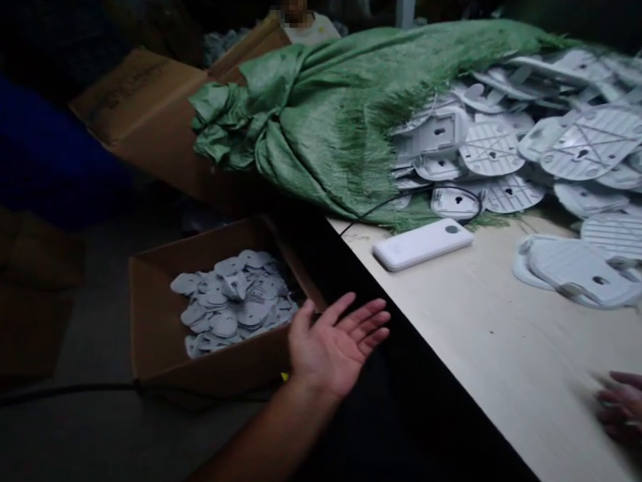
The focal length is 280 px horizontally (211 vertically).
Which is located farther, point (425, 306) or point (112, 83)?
point (112, 83)

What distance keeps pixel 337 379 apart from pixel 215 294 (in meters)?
0.97

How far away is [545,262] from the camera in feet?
1.31

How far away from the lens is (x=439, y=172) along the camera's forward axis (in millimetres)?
489

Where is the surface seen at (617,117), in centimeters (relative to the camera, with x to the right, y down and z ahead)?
(39.7, -21.8, 39.7)

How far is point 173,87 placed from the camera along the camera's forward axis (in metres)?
0.76

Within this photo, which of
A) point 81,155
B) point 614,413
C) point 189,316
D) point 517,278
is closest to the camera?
point 614,413

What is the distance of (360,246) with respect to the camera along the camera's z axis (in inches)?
19.34

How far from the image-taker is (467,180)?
1.648 ft

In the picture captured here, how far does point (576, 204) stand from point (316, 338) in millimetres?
450

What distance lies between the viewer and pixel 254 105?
1.936 feet

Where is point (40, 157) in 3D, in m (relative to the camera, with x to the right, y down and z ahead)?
(-1.427, -0.556, 1.458)

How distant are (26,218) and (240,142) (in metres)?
1.44

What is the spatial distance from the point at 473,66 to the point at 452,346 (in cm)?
56.0

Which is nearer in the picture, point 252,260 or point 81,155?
point 252,260

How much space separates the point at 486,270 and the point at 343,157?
33.5 centimetres

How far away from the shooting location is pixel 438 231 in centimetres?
45.4

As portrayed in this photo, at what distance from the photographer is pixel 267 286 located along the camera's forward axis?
1100mm

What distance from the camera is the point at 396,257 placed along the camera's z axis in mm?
433

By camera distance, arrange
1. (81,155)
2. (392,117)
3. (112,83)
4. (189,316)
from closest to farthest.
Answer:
(392,117) → (112,83) → (189,316) → (81,155)

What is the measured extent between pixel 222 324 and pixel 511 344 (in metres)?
0.99

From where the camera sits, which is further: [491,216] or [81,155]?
[81,155]

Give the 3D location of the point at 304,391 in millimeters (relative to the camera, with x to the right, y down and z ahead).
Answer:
(-16, 202, 272)
